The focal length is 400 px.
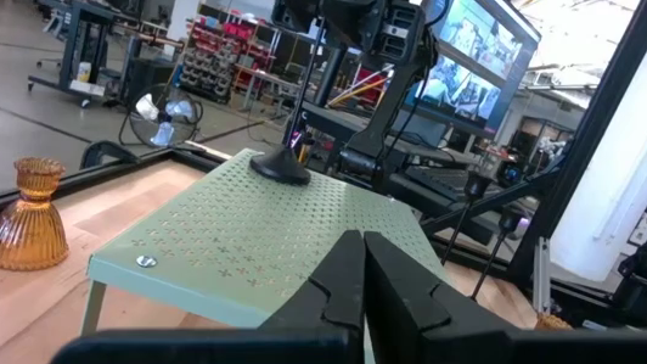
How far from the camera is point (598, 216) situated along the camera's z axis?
10.886ft

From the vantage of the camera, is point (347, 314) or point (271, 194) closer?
point (347, 314)

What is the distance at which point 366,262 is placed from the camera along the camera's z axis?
87mm

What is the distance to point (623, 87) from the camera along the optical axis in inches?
25.52

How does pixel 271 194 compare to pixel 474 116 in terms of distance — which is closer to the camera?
pixel 271 194

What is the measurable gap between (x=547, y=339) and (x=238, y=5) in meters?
4.71

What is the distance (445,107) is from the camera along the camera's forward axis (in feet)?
3.28

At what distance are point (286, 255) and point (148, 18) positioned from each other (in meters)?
4.69

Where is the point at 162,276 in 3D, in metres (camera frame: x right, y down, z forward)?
(-0.088, 0.052, 0.214)

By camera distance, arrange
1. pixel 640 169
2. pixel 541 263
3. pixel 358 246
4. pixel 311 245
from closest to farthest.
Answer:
pixel 358 246 < pixel 311 245 < pixel 541 263 < pixel 640 169

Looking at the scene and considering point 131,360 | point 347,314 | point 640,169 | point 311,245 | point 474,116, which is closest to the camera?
point 131,360

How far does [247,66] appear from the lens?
424.8 centimetres

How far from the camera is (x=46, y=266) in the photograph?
1.207 ft

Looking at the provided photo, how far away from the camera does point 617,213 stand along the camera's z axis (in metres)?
3.25

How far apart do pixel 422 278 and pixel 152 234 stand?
215 millimetres

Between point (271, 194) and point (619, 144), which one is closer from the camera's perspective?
point (271, 194)

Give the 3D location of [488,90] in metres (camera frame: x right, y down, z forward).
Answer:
(0.461, -0.255, 1.091)

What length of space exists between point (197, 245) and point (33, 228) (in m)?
0.21

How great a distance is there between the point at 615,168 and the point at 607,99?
3.23m

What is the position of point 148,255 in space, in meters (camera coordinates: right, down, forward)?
(-0.100, 0.042, 0.226)

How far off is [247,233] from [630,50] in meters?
0.70

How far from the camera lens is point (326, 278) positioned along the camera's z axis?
7.6cm

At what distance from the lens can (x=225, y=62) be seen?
4.17 metres
